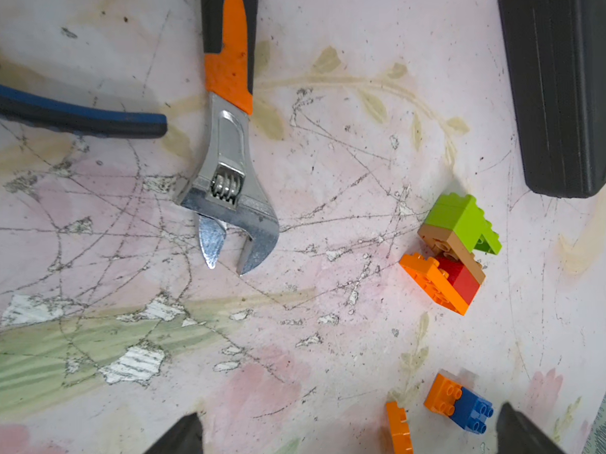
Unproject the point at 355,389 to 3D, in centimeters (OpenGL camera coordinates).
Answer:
(4.3, -12.1, -26.6)

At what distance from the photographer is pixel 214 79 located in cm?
17.6

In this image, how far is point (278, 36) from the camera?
7.80 inches

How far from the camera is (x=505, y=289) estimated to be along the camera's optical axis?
0.34m

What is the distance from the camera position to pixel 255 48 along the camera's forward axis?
19.4cm

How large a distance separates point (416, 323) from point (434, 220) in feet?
0.28

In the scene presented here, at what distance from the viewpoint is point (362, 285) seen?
0.25 metres

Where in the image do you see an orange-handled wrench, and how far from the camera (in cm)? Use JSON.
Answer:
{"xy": [233, 95], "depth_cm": 18.0}

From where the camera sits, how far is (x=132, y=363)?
0.630 feet

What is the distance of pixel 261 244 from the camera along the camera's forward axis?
198 millimetres

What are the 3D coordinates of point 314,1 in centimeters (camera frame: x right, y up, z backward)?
(0.8, 12.2, -20.4)

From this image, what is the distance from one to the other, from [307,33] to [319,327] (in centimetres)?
17.6

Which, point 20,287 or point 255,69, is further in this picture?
point 255,69

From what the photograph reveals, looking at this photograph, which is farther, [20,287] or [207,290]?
[207,290]

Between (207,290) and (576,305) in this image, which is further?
(576,305)

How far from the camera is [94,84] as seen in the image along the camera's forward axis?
0.17m

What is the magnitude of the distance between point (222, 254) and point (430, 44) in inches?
7.94

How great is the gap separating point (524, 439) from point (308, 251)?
165 millimetres
